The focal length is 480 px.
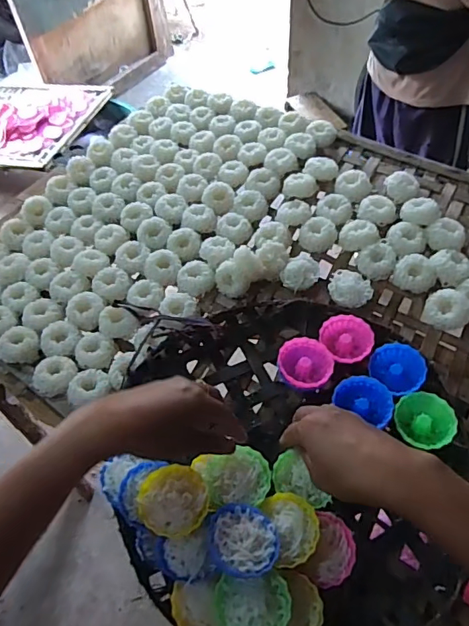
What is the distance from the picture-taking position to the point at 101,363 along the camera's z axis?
59.2 centimetres

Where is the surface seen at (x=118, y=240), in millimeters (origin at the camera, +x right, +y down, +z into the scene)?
(-169, -106, 697)

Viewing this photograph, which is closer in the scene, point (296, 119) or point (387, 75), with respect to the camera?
point (296, 119)

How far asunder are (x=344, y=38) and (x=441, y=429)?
7.258 feet

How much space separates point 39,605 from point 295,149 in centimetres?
137.1

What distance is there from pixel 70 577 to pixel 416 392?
1.26m

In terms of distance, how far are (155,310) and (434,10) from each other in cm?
101.0

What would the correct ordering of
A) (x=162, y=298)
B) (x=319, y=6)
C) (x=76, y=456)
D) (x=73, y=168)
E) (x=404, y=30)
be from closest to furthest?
(x=76, y=456)
(x=162, y=298)
(x=73, y=168)
(x=404, y=30)
(x=319, y=6)

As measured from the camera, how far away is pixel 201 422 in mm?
400

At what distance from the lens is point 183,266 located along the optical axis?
66.0 centimetres

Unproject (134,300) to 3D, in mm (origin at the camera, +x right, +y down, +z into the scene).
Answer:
(-133, -17, 629)

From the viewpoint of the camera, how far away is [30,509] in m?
0.35

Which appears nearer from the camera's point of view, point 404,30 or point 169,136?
point 169,136

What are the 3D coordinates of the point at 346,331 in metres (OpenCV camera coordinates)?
(0.136, 0.022, 0.579)

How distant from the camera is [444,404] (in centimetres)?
50.3

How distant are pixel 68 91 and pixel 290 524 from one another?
2479 mm

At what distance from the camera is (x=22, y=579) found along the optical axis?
4.423ft

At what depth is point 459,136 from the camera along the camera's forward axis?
4.203 ft

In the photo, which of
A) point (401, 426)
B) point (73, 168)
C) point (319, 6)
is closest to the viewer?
point (401, 426)

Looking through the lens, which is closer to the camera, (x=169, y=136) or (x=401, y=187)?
(x=401, y=187)

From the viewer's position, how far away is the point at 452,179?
2.353 ft

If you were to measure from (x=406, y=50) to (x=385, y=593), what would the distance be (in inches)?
46.39

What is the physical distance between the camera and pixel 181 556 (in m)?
0.41
